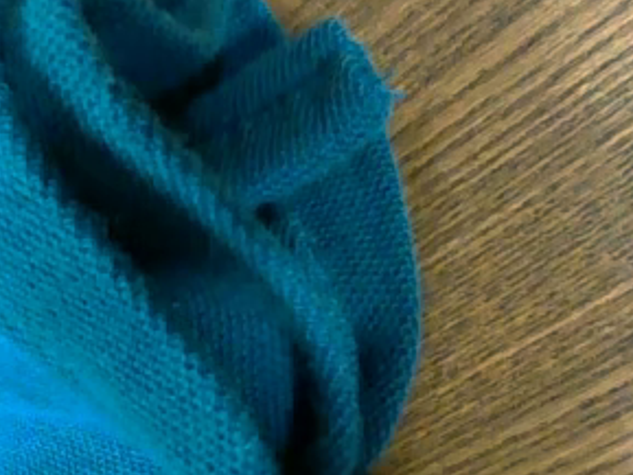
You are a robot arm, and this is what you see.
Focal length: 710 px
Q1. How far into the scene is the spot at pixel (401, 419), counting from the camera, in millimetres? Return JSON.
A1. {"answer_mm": 105}

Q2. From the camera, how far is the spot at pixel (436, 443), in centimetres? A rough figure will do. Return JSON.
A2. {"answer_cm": 10}

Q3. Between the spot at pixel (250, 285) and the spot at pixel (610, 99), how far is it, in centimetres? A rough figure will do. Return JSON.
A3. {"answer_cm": 5}

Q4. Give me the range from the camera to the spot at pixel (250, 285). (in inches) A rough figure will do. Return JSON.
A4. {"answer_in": 3}

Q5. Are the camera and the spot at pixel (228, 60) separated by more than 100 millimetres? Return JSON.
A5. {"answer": false}

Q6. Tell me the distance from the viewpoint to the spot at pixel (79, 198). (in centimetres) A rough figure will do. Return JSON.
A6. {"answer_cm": 7}

